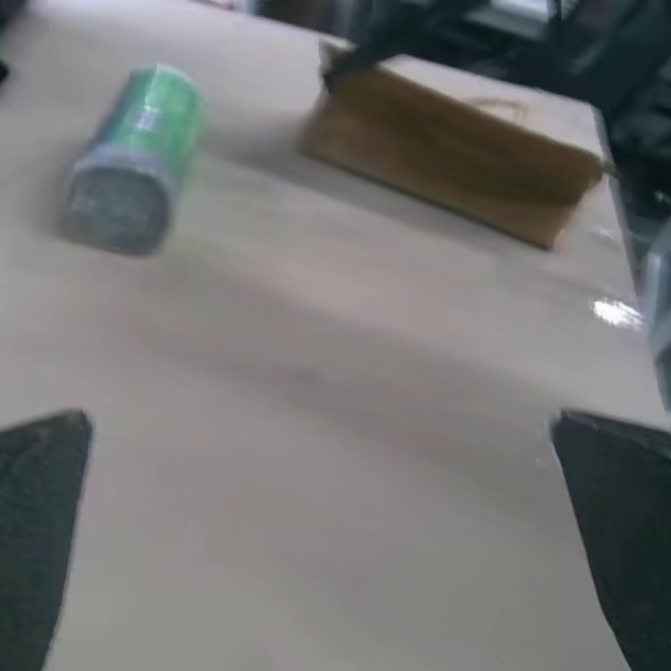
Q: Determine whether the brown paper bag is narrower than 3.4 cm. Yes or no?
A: no
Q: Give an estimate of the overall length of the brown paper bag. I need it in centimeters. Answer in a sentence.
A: I'd put the brown paper bag at 16.7 cm.
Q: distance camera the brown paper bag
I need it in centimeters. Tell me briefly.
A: Approximately 40.1 cm.
